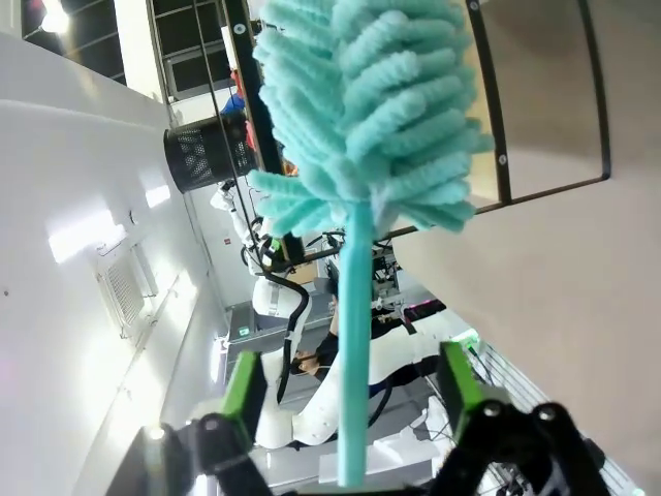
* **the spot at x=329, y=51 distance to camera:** 0.109 meters
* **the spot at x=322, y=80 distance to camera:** 0.110 meters
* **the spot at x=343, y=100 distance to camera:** 0.110 meters
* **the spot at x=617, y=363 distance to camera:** 0.354 meters
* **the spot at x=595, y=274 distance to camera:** 0.378 meters
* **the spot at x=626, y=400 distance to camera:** 0.334 meters
